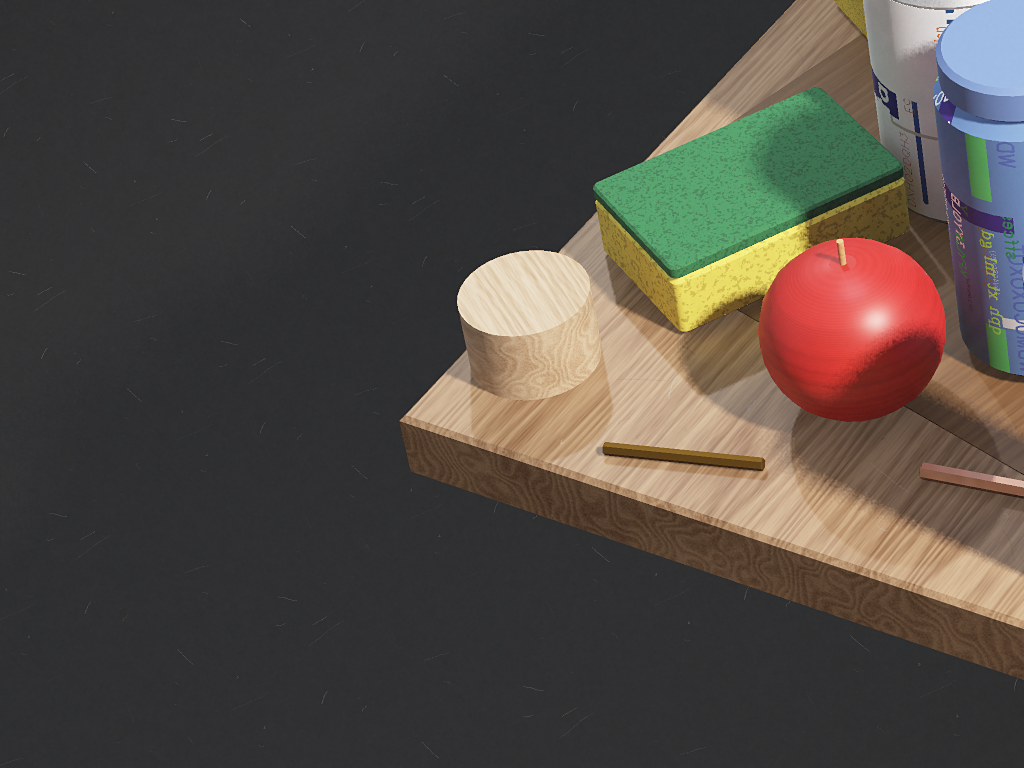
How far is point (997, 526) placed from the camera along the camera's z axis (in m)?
1.53

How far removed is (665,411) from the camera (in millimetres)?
1606

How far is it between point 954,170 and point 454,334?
3.831ft

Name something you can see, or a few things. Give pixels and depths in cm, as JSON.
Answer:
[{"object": "cylinder", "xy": [529, 325], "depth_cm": 160.6}]

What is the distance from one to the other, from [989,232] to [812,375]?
0.08m

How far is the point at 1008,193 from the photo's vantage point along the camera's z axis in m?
1.52

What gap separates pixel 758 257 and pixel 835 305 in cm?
9.2

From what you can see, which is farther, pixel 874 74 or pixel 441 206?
pixel 441 206

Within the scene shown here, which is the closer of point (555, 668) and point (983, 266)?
point (983, 266)

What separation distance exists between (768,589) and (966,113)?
0.19 meters

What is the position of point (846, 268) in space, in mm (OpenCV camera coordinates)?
(120, -41, 1552)

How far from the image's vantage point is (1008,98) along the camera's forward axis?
1.50 metres

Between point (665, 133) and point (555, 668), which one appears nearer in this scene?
point (555, 668)

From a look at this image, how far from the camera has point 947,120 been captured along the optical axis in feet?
5.00

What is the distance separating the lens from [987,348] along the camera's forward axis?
5.190ft

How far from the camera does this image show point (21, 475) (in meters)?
2.65

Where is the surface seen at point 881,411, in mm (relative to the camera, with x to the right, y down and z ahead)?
(133, 10, 1562)

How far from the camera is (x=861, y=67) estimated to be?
68.83 inches
